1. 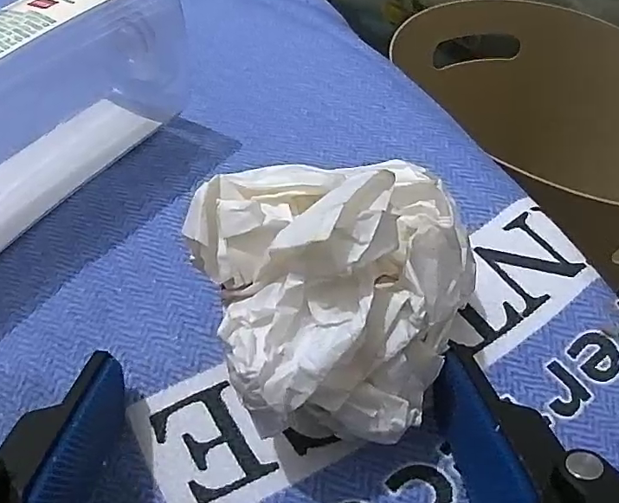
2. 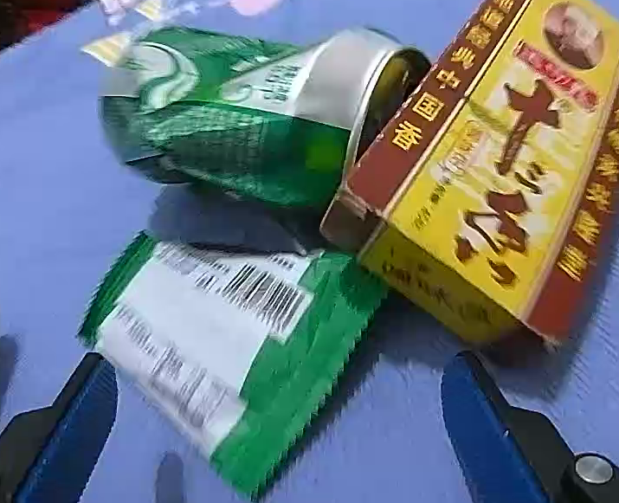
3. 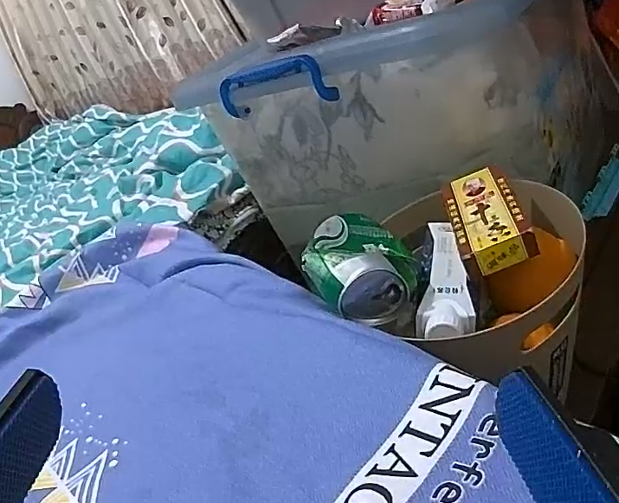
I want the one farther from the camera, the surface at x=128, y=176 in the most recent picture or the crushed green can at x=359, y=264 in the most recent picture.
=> surface at x=128, y=176 in the most recent picture
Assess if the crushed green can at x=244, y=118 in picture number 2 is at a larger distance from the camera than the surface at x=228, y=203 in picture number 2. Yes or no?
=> No.
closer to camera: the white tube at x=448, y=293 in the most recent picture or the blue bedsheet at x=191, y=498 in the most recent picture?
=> blue bedsheet
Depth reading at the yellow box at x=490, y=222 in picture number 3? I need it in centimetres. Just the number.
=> 39.3
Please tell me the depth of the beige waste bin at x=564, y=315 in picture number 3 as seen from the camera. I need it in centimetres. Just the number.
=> 37.8
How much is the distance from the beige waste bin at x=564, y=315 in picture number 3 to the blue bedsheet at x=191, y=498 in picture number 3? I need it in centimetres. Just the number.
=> 29.8
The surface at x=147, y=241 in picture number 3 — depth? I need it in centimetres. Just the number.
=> 69.6
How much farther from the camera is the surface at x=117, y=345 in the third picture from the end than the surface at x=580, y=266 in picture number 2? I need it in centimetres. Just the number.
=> 2.0
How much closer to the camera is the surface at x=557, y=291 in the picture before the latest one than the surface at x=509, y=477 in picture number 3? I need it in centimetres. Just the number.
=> 12.5
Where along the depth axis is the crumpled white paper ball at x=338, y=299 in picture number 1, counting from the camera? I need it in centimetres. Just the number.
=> 9.9
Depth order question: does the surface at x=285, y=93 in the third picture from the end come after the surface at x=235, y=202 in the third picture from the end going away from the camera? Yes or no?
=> Yes.
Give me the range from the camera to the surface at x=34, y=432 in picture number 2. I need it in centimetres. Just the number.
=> 7.9
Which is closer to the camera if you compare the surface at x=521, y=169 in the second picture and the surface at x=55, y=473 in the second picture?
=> surface at x=55, y=473 in the second picture
